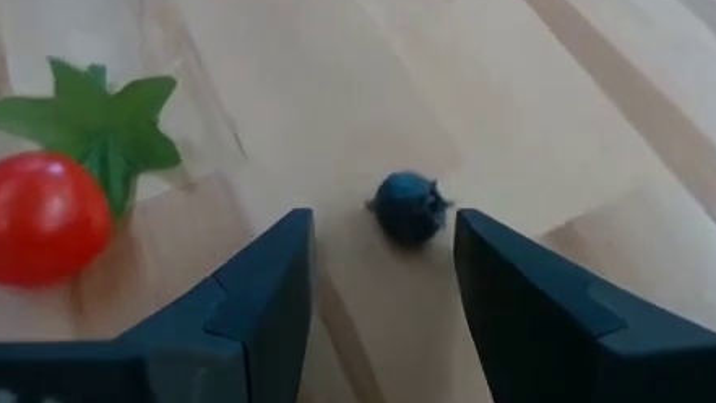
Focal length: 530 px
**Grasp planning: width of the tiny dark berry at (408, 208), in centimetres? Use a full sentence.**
The tiny dark berry at (408, 208) is approximately 1.6 centimetres in width.

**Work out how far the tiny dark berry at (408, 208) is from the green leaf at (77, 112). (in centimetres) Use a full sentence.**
The 3D distance between the tiny dark berry at (408, 208) and the green leaf at (77, 112) comes to 7.4 centimetres.

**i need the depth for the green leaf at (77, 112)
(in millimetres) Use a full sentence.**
In camera coordinates, the green leaf at (77, 112) has a depth of 114 millimetres.

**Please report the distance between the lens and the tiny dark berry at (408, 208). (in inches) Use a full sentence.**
The tiny dark berry at (408, 208) lies at roughly 4.3 inches from the camera.

